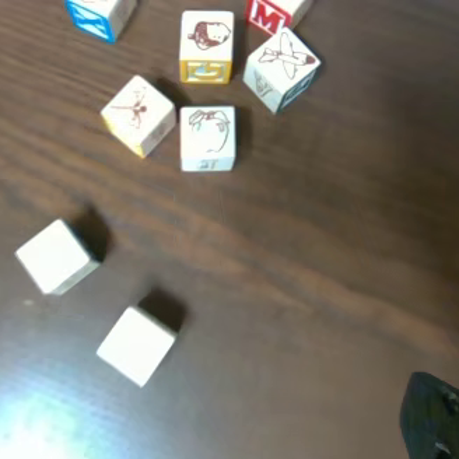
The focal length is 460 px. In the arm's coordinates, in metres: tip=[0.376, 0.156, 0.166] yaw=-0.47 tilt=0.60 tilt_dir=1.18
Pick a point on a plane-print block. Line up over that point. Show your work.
Plane-print block: at (206, 30)
Where the gripper would land: (186, 359)
Error right in the image ≈ 0.012 m
Error up in the image ≈ 0.187 m
Image right, in the arm's axes = (cos(yaw), sin(yaw)) = (cos(-0.47), sin(-0.47)) = (0.892, -0.453)
Image up, in the arm's axes = (-sin(yaw), cos(yaw)) = (0.453, 0.892)
Move = error right × image right + error up × image up = 0.012 × (0.892, -0.453) + 0.187 × (0.453, 0.892) = (0.095, 0.161) m
New position = tip + move = (0.376, 0.156) + (0.095, 0.161) = (0.471, 0.317) m
Distance to move = √(0.095² + 0.161²) = 0.187 m
Lined up already (within 0.02 m)? 0.187 ≥ 0.02, so no
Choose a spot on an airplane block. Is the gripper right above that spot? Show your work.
Airplane block: at (283, 63)
Where the gripper would land: (186, 359)
Error right in the image ≈ 0.054 m
Error up in the image ≈ 0.164 m
Image right, in the arm's axes = (cos(yaw), sin(yaw)) = (cos(-0.47), sin(-0.47)) = (0.892, -0.453)
Image up, in the arm's axes = (-sin(yaw), cos(yaw)) = (0.453, 0.892)
Move = error right × image right + error up × image up = 0.054 × (0.892, -0.453) + 0.164 × (0.453, 0.892) = (0.122, 0.122) m
New position = tip + move = (0.376, 0.156) + (0.122, 0.122) = (0.498, 0.278) m
Distance to move = √(0.122² + 0.122²) = 0.173 m
Lined up (within 0.02 m)? 0.173 ≥ 0.02, so no
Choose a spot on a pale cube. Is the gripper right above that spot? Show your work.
Pale cube: at (53, 256)
Where the gripper would land: (186, 359)
Error right in the image ≈ -0.072 m
Error up in the image ≈ 0.056 m
Image right, in the arm's axes = (cos(yaw), sin(yaw)) = (cos(-0.47), sin(-0.47)) = (0.892, -0.453)
Image up, in the arm's axes = (-sin(yaw), cos(yaw)) = (0.453, 0.892)
Move = error right × image right + error up × image up = -0.072 × (0.892, -0.453) + 0.056 × (0.453, 0.892) = (-0.039, 0.083) m
New position = tip + move = (0.376, 0.156) + (-0.039, 0.083) = (0.337, 0.239) m
Distance to move = √((-0.039)² + 0.083²) = 0.092 m
Lined up (within 0.02 m)? 0.092 ≥ 0.02, so no
